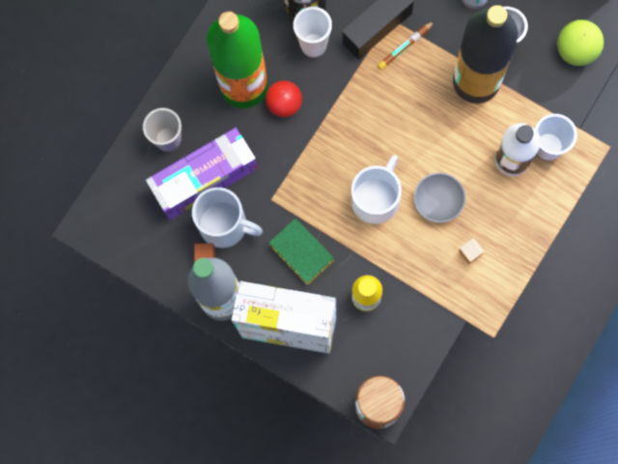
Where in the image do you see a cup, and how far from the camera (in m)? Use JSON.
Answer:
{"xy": [555, 136], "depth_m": 2.188}

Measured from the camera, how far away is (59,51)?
3.109 meters

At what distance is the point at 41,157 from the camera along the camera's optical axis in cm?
304.9

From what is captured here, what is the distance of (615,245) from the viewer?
9.704 ft

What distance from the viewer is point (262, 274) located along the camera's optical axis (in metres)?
2.155

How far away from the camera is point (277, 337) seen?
203.9 centimetres

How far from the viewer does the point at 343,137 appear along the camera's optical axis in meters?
2.203

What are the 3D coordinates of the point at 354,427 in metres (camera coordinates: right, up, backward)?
(0.109, -0.467, -2.880)

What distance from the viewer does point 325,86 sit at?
2228mm

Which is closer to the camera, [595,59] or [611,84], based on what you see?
[595,59]

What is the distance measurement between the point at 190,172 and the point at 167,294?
22.2 centimetres

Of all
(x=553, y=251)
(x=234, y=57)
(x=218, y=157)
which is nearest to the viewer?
(x=234, y=57)

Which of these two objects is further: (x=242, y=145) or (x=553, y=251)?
(x=553, y=251)

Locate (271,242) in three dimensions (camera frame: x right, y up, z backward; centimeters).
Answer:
(-6.6, -1.8, -214.2)

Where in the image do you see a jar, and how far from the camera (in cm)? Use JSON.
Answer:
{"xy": [379, 402], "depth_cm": 198.0}

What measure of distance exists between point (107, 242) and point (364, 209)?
471 millimetres

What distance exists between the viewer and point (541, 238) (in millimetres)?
2152

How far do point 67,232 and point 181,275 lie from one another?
223 mm

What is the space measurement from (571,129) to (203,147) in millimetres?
650
